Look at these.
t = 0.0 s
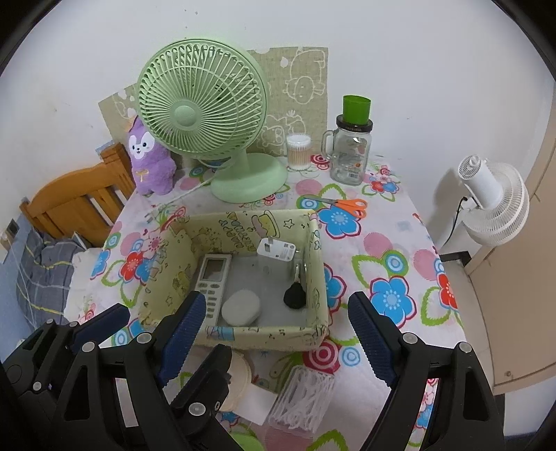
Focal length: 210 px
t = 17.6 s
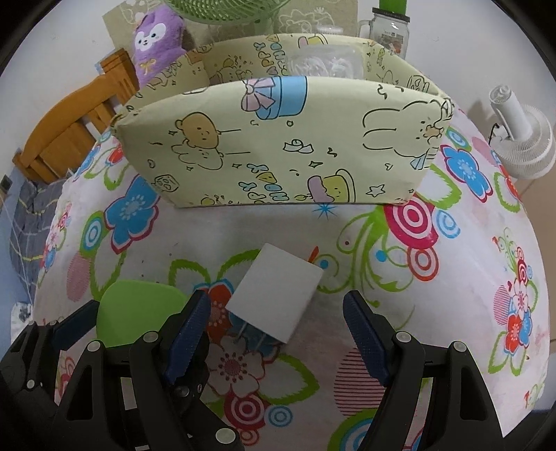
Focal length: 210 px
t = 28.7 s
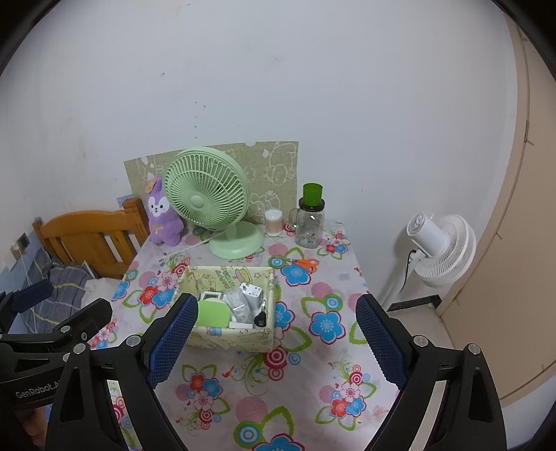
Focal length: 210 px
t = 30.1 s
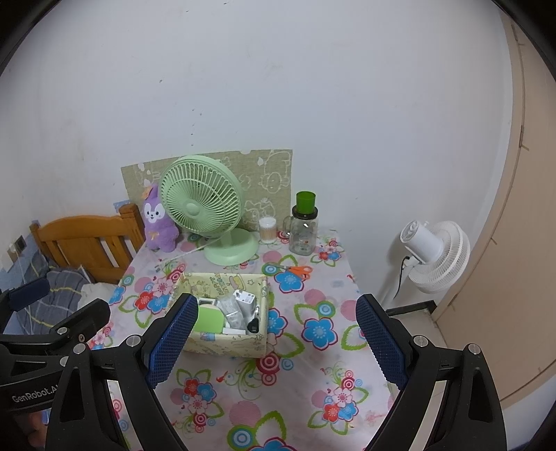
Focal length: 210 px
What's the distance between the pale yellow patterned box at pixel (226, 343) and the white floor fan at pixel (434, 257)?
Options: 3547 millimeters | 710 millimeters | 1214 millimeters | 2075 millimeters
710 millimeters
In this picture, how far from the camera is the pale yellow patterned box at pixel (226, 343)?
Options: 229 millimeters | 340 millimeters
340 millimeters
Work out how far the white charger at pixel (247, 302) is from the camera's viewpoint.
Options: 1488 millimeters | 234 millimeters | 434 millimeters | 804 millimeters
434 millimeters
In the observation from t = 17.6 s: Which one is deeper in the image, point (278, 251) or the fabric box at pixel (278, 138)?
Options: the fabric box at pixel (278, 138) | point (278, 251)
point (278, 251)
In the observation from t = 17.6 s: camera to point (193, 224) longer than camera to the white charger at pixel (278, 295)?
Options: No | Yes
Yes
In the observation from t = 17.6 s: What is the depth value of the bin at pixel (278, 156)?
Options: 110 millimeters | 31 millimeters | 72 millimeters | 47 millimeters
110 millimeters
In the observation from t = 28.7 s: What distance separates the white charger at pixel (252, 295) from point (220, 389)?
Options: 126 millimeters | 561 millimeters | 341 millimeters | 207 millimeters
207 millimeters
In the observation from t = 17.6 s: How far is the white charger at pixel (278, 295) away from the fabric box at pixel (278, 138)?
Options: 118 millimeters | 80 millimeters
80 millimeters
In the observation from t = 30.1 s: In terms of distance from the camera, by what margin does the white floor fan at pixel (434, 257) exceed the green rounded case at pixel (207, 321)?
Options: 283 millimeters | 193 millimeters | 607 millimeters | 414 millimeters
193 millimeters
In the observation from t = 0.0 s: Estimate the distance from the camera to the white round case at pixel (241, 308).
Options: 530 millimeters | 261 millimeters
261 millimeters
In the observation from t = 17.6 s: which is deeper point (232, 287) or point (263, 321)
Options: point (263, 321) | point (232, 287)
point (232, 287)
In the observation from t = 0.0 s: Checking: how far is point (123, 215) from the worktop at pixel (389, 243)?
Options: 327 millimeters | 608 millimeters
608 millimeters
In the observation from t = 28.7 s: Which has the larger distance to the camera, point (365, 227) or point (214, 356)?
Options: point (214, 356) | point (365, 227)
point (365, 227)
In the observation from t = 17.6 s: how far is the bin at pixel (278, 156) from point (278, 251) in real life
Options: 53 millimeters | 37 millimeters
53 millimeters
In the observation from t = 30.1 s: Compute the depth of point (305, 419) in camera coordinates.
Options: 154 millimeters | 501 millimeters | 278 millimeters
278 millimeters
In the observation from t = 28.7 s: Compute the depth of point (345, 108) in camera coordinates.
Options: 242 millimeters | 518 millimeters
518 millimeters
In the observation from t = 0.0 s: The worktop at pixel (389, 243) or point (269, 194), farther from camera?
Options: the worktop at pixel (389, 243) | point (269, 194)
point (269, 194)
